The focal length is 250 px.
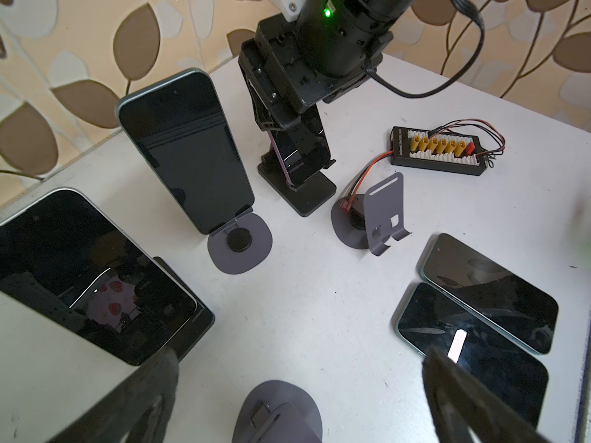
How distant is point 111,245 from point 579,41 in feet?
2.42

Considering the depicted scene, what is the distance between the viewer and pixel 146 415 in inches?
3.24

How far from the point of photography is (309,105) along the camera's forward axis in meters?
0.19

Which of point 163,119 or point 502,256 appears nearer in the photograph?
point 163,119

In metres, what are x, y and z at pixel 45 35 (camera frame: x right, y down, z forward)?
(-0.339, -0.237, 0.344)

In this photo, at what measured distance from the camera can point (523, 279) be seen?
0.969 ft

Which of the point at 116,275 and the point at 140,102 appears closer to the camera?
the point at 140,102

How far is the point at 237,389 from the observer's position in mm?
256

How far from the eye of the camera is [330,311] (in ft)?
0.95

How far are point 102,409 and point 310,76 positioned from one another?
0.681 ft

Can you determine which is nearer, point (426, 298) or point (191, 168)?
point (191, 168)

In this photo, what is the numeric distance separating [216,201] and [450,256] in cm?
29.0

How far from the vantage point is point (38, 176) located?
0.41m

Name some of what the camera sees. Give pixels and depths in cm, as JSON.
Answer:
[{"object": "black stand", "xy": [312, 198], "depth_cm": 35.9}, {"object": "grey stand", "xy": [277, 414], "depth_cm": 15.4}]

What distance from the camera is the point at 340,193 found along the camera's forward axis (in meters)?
0.37

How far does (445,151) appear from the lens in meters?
0.39

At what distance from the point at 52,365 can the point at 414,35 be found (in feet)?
2.66

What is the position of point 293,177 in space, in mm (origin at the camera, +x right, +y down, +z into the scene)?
(-2, -51, 307)
